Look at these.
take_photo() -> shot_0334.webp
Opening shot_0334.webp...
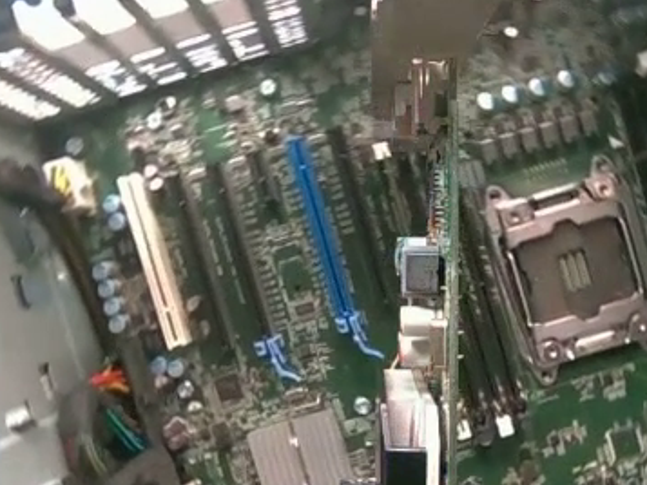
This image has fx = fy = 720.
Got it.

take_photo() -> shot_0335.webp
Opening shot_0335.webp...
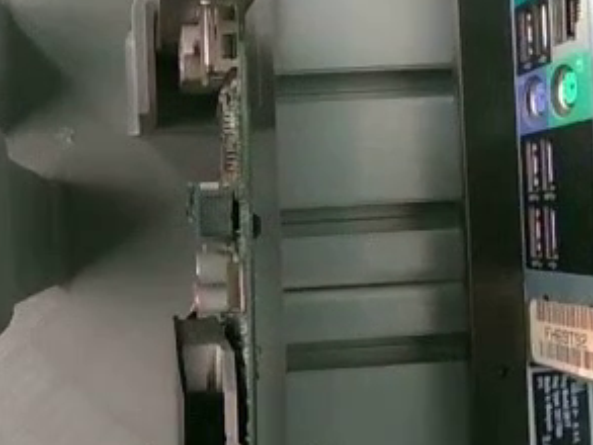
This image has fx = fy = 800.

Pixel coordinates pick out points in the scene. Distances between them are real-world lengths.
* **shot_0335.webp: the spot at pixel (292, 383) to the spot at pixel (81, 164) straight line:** 89 mm
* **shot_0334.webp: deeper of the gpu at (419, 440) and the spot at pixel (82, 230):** the spot at pixel (82, 230)
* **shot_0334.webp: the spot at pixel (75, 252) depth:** 357 mm
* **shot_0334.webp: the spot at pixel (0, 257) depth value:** 299 mm
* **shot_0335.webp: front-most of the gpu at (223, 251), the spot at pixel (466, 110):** the gpu at (223, 251)
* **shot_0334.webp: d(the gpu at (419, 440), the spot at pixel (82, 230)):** 276 mm
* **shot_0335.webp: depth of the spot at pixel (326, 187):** 240 mm
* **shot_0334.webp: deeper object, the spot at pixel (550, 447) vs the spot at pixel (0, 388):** the spot at pixel (550, 447)
